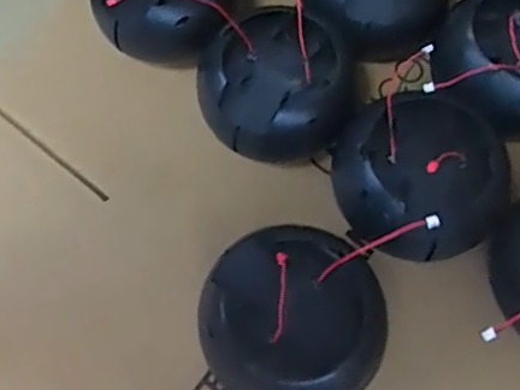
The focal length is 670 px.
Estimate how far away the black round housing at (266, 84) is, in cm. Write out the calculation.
Edges: (196, 84), (355, 84)
Actual span ≈ 13.5 cm
Apparent span = 355 - 196 = 159 px
Depth = focal length * actual span / apparent span = 670 * 13.5 / 159 = 56.9 cm
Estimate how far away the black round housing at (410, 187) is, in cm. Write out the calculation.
Edges: (330, 177), (511, 177)
Actual span ≈ 14.1 cm
Apparent span = 511 - 330 = 181 px
Depth = focal length * actual span / apparent span = 670 * 14.1 / 181 = 52.2 cm
